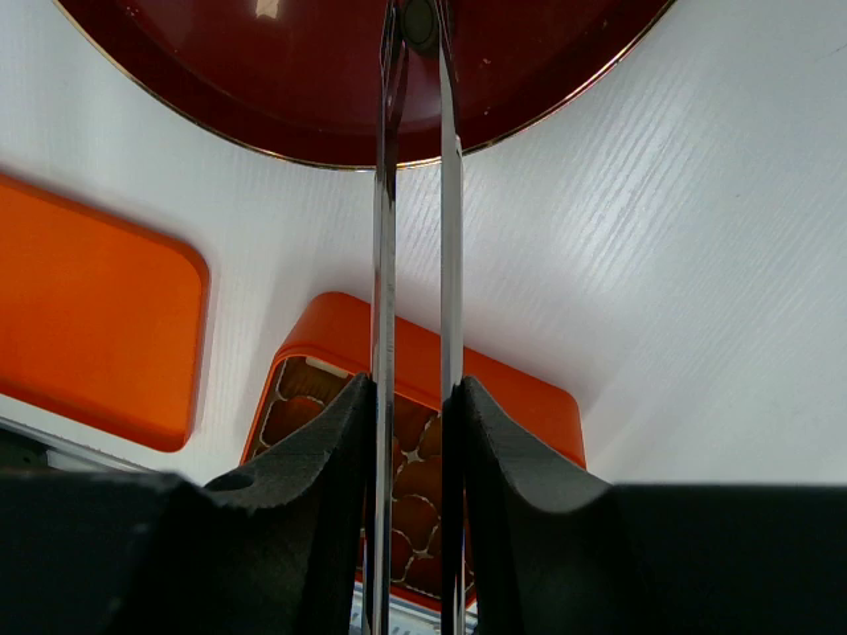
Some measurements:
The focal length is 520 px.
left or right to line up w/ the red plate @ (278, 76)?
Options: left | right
left
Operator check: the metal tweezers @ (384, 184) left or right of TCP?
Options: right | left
left
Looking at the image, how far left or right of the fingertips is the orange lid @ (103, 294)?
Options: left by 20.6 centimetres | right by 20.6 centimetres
left by 20.6 centimetres
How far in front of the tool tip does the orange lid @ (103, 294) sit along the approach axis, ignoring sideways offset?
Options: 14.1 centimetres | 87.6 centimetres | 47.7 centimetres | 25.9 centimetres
14.1 centimetres
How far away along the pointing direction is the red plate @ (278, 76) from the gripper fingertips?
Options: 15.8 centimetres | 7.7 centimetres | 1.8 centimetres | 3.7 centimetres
15.8 centimetres
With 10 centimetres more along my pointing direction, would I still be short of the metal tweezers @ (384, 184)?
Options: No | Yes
No
